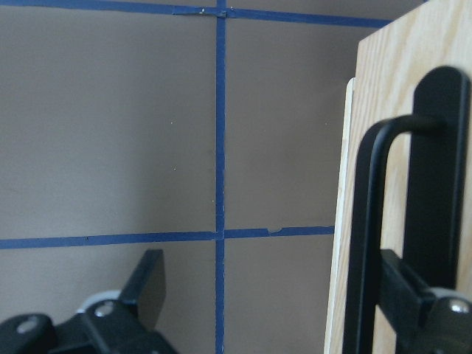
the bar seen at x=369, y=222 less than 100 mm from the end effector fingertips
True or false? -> True.
